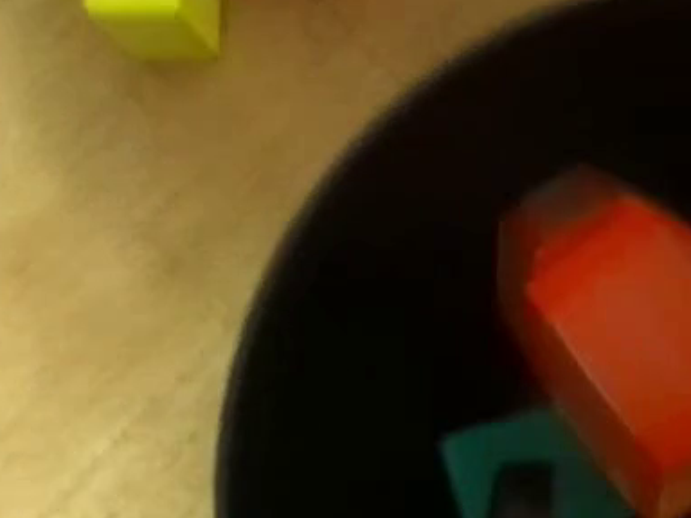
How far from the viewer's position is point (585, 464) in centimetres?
23.0

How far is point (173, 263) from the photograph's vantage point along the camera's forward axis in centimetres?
29.4

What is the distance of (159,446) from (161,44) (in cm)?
8.3

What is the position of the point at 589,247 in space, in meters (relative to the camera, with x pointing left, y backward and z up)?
(-0.038, -0.207, 0.002)

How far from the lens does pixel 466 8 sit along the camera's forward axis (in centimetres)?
29.2

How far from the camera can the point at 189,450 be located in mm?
285

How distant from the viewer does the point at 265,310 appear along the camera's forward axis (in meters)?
0.22

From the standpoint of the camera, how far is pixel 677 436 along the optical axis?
7.59 inches

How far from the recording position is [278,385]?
0.23 metres

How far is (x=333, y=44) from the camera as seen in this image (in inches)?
11.67

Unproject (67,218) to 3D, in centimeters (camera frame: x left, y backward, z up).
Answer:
(5.6, -30.0, 0.7)

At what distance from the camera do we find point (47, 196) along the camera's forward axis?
0.30m

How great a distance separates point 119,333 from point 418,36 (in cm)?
8.9

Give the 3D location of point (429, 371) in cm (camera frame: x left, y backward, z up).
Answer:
(-1.6, -26.0, -2.2)

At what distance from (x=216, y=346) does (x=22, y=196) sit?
0.172 ft
